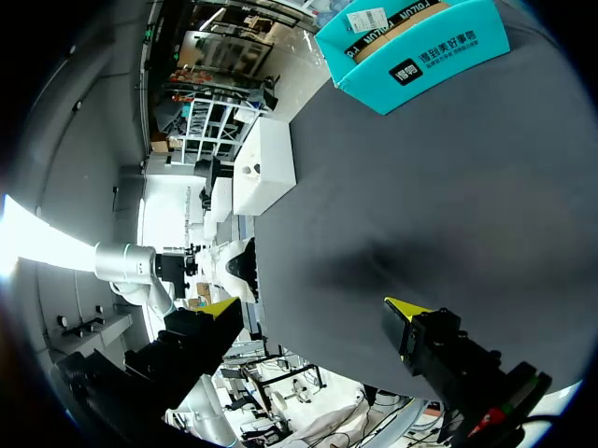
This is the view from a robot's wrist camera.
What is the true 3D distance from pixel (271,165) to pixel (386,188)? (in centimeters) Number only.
41.6
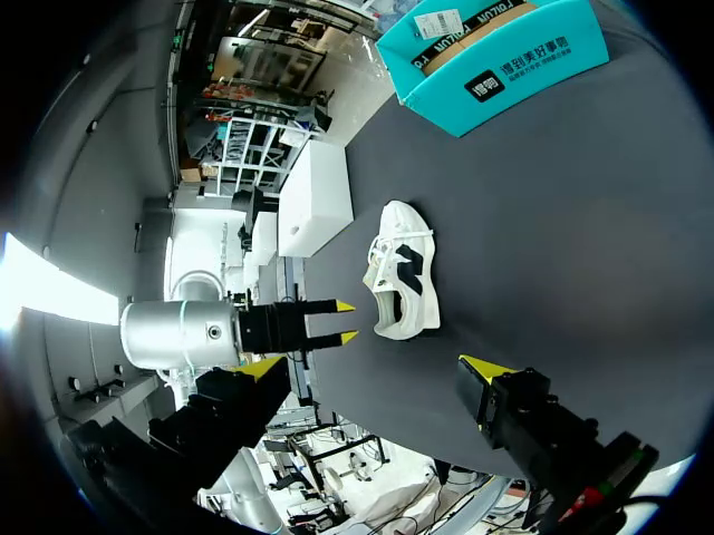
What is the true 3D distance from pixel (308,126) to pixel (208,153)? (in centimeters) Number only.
173.1
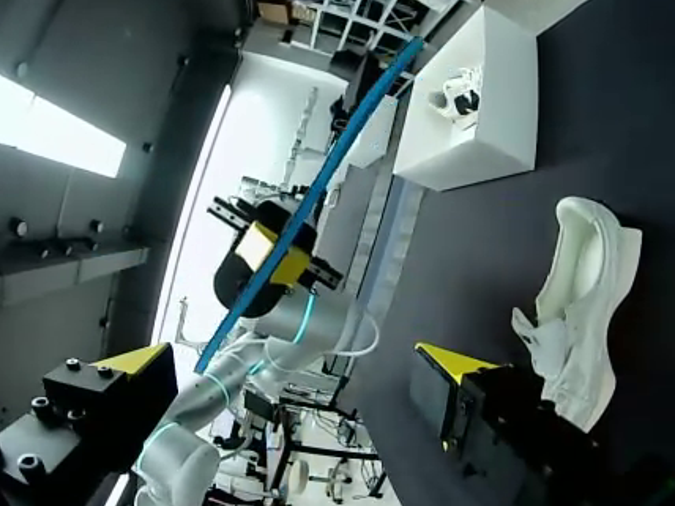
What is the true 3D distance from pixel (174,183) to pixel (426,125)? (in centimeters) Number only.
454.0
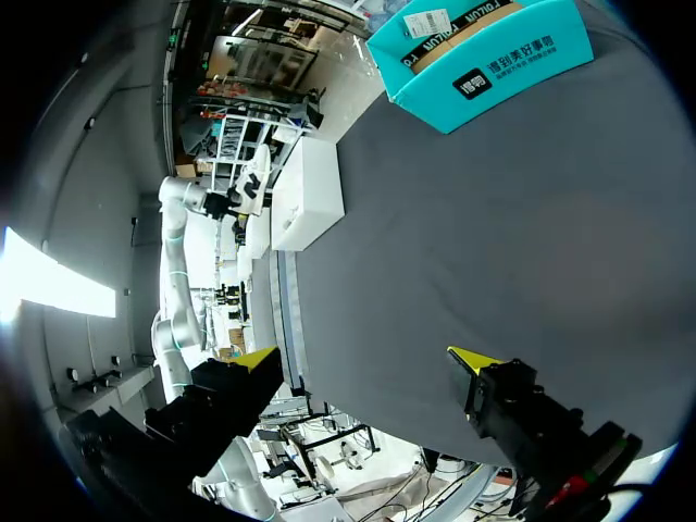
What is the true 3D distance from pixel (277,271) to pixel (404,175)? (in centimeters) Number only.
112.6
